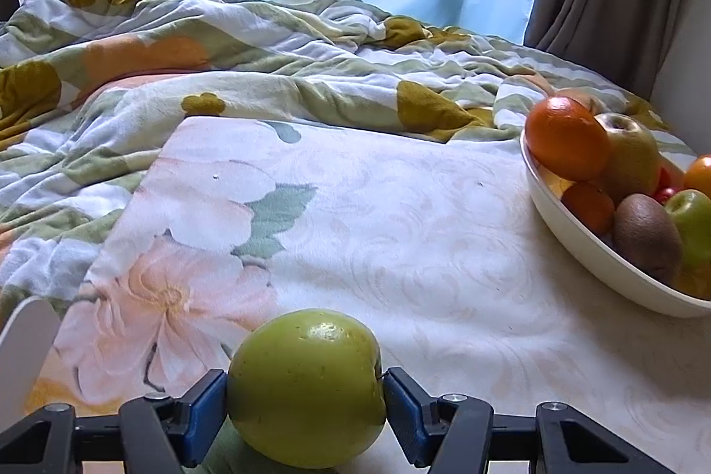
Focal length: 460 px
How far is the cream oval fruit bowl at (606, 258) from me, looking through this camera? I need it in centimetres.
19.9 centimetres

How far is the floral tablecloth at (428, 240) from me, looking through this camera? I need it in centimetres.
24.1 centimetres

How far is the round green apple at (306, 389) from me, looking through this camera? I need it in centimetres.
12.4 centimetres

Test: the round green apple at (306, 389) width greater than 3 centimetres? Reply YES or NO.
YES

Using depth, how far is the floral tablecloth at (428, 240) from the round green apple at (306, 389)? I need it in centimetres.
14.4 centimetres

